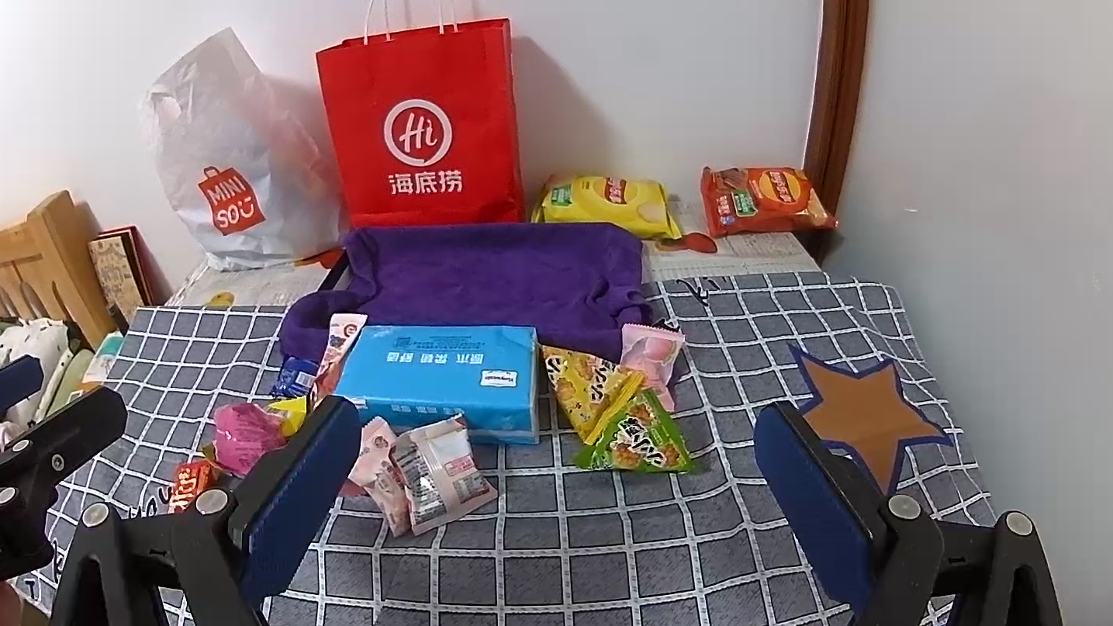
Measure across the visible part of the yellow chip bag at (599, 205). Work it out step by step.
True span ≈ 16.5 cm
Edges: (541, 200), (667, 211)
Span in the image = √((667 − 541)² + (211 − 200)²) = 126 px
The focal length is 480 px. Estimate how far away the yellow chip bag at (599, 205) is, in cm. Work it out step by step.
Depth = focal length × true span / span in the image = 480 × 16.5 / 126 = 62.9 cm
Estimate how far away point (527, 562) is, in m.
0.265
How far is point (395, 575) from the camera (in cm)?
25.2
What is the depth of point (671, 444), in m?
0.309
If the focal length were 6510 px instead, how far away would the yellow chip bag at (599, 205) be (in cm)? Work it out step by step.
Depth = focal length × true span / span in the image = 6510 × 16.5 / 126 = 852.5 cm
